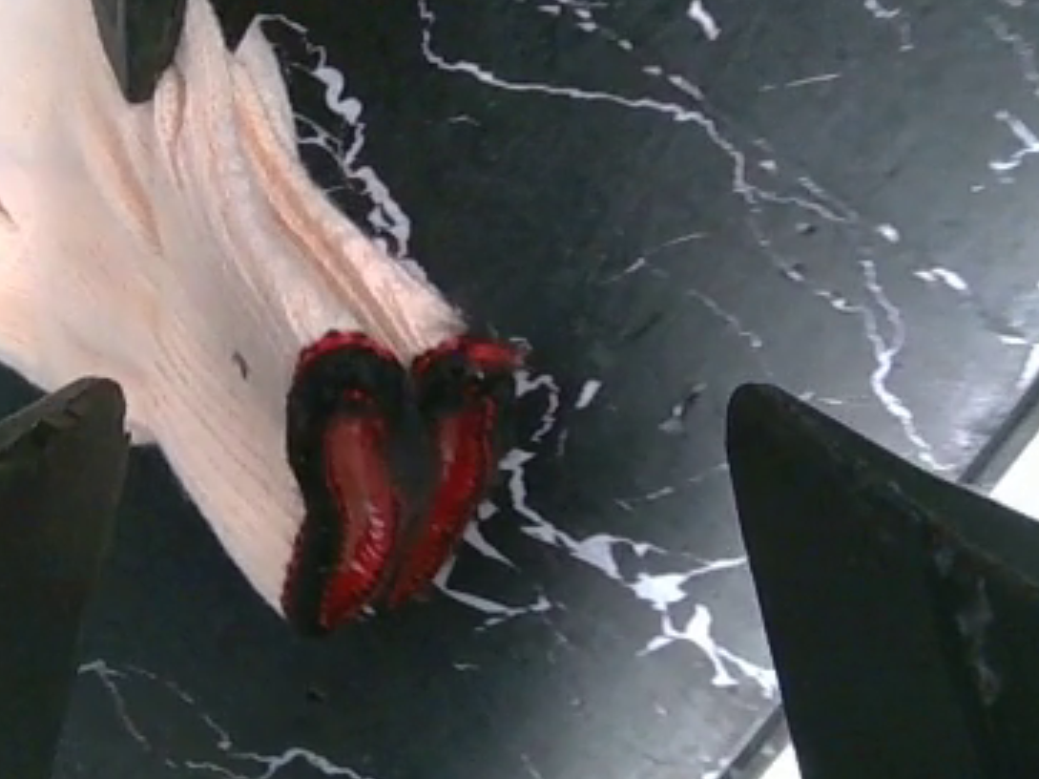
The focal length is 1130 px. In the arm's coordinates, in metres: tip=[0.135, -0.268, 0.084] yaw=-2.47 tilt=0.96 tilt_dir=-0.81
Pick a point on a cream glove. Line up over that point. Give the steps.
Cream glove: pixel (264, 322)
Spot straight below the gripper: (424, 408)
Offset right in the picture ~ -0.024 m
Offset up in the picture ~ 0.011 m
Picture right, in the arm's axes = (cos(yaw), sin(yaw)) = (cos(-2.47), sin(-2.47)) = (-0.783, -0.622)
Picture up, in the arm's axes = (-sin(yaw), cos(yaw)) = (0.622, -0.783)
Move = offset right * picture right + offset up * picture up = -0.024 * (-0.783, -0.622) + 0.011 * (0.622, -0.783) = (0.026, 0.006) m
New position = tip + move = (0.135, -0.268) + (0.026, 0.006) = (0.161, -0.262) m
Distance to move = sqrt(0.026**2 + 0.006**2) = 0.027 m
Already lined up (within 0.02 m)? 0.027 >= 0.02, so no
